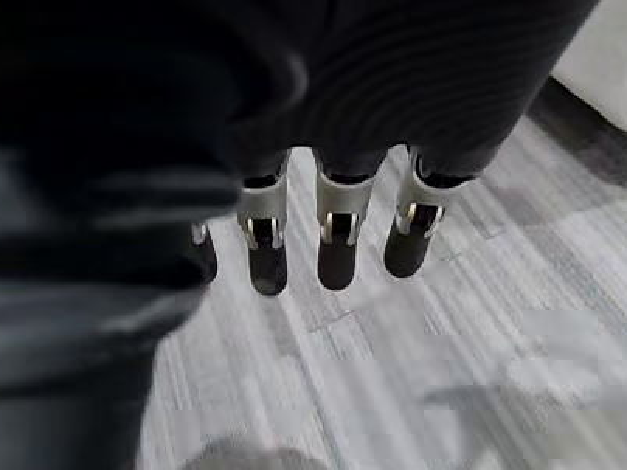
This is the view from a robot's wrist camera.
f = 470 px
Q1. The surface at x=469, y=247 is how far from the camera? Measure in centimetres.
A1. 61.9 centimetres

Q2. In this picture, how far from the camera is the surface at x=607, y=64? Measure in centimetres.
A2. 45.2 centimetres

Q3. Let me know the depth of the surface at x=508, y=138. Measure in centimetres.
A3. 68.3 centimetres

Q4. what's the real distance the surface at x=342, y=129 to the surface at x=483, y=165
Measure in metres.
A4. 0.041 metres

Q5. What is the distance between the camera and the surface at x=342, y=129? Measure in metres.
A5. 0.079 metres

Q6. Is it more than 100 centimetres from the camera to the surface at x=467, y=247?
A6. no

